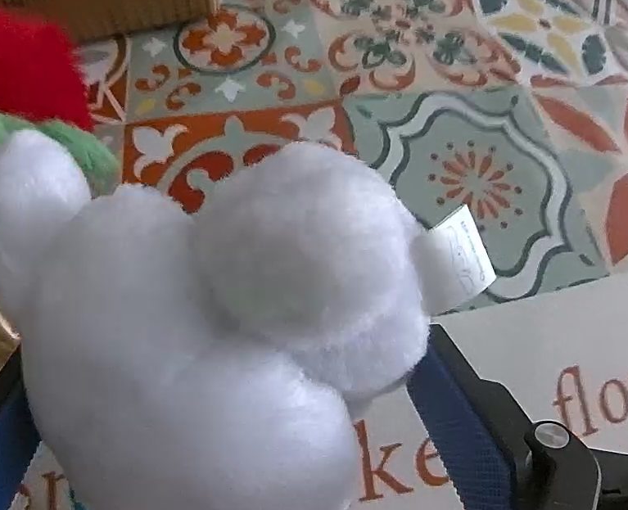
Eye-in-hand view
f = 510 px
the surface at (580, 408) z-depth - 15.5 cm
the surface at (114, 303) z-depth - 7.9 cm
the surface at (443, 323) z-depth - 16.7 cm
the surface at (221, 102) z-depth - 20.5 cm
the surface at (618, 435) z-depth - 15.0 cm
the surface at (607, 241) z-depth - 18.5 cm
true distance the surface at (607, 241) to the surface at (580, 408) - 7.1 cm
